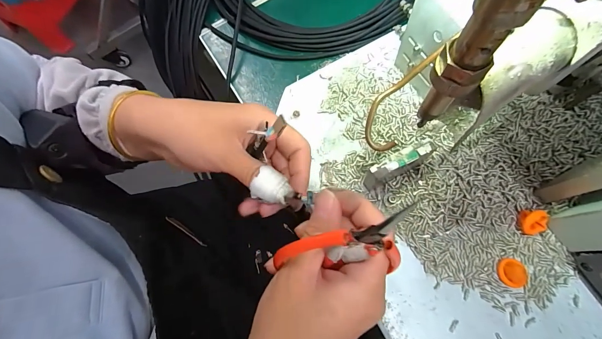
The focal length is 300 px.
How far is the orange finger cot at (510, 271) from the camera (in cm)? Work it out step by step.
Opposite edges: (496, 272), (527, 272)
Real size ≈ 2.2 cm
Apparent size = 527 - 496 = 31 px
Depth = focal length · real size / apparent size = 300 · 2.2 / 31 = 21.3 cm
